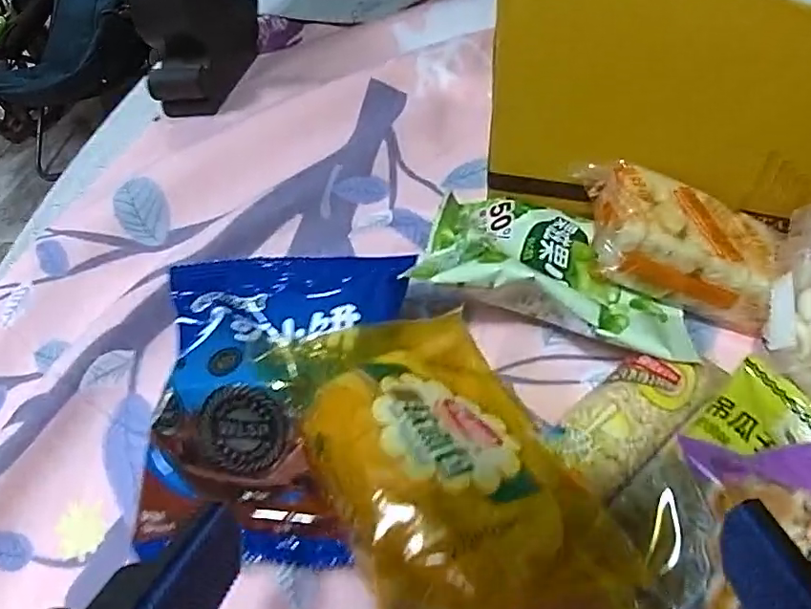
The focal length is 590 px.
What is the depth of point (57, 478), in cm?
17.8
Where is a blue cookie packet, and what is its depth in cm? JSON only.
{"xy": [226, 445], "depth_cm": 17.0}
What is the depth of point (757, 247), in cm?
21.6
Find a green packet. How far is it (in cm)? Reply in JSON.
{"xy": [555, 286], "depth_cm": 18.6}
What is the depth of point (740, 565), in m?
0.099
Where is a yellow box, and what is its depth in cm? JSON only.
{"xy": [767, 57], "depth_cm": 17.8}
